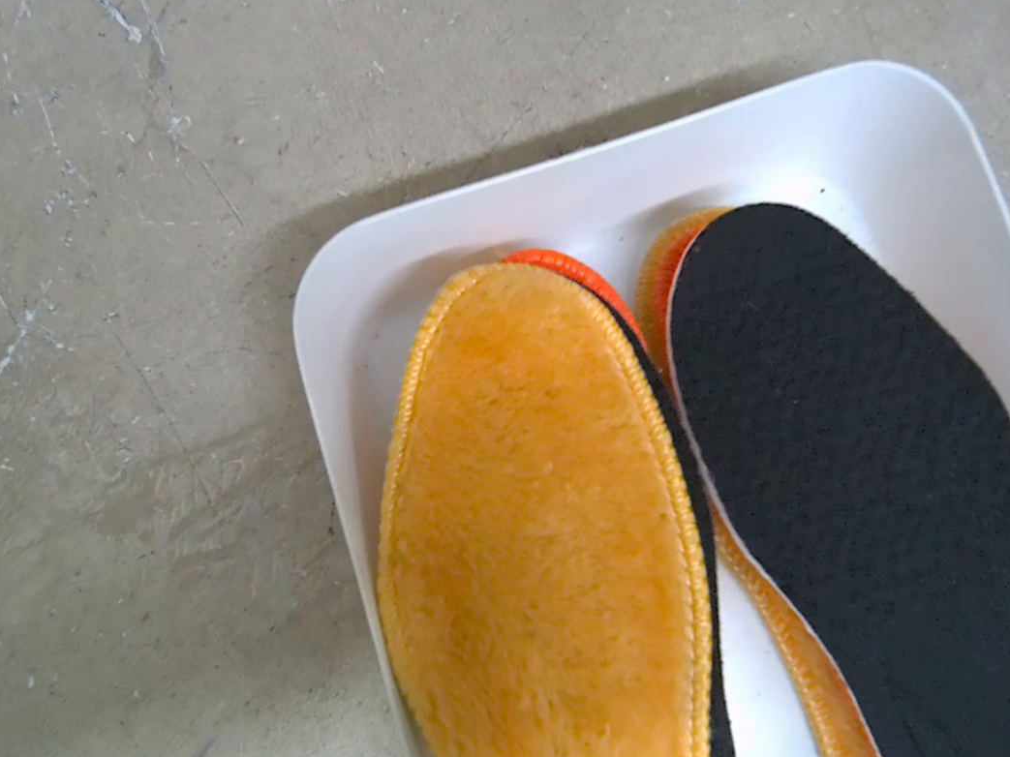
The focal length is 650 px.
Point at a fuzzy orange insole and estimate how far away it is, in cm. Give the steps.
Position in the image: (539, 578)
Edges: (398, 683), (712, 642)
Apparent size = √((712 − 398)² + (683 − 642)²) = 317 px
Physical size ≈ 7.7 cm
Depth = focal length × physical size ÷ apparent size = 650 × 7.7 ÷ 317 = 15.8 cm
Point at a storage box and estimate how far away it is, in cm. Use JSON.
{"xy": [856, 142], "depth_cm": 20.0}
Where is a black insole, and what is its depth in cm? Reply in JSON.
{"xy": [882, 494], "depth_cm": 17.3}
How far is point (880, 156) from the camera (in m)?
0.199
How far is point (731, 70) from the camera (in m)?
0.220
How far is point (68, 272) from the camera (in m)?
0.210
